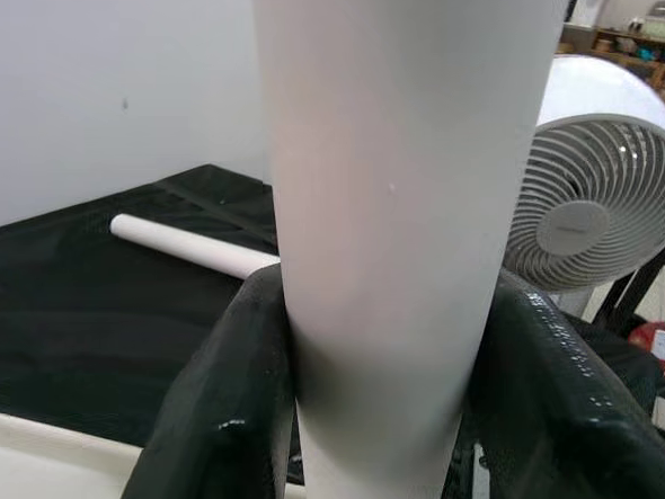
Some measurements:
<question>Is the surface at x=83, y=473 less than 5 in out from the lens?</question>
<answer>No.</answer>
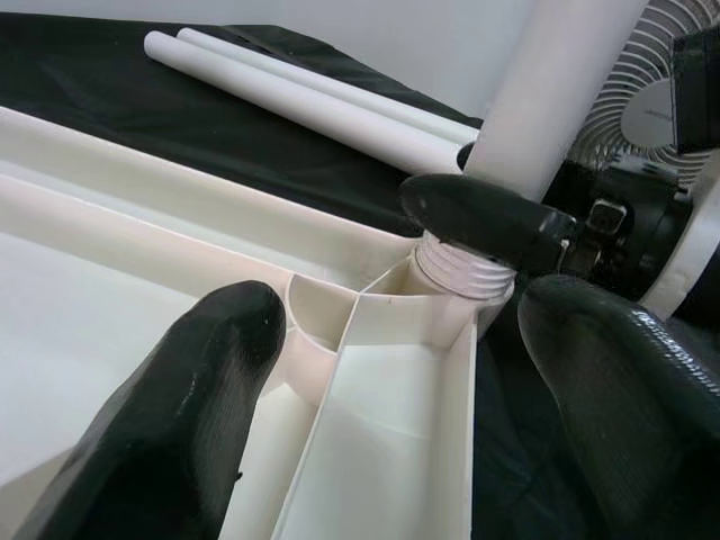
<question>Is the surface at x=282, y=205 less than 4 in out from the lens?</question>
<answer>No.</answer>
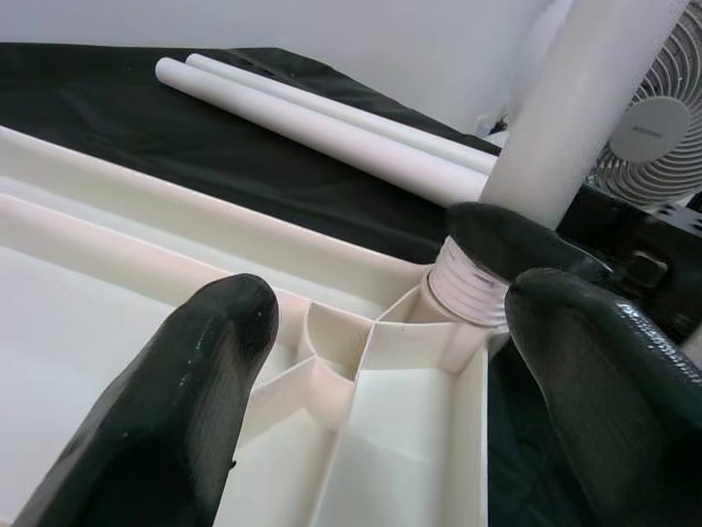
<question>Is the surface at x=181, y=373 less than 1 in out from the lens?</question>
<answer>No.</answer>
